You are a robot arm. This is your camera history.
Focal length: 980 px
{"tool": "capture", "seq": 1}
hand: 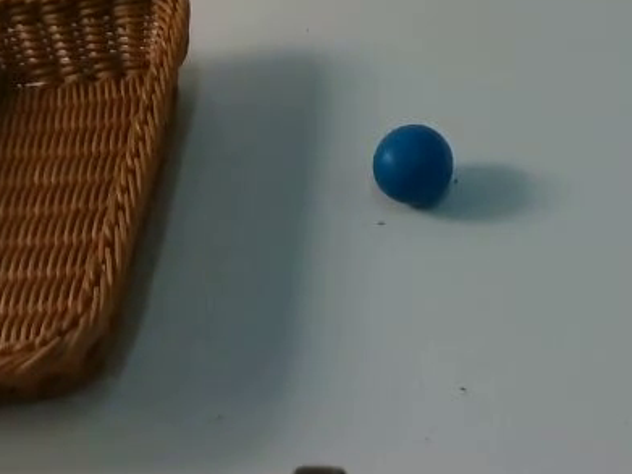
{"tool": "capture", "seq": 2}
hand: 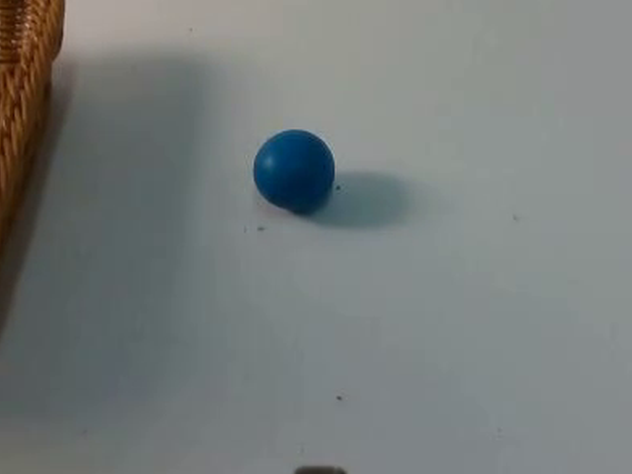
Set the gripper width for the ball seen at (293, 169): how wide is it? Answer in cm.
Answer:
4.4
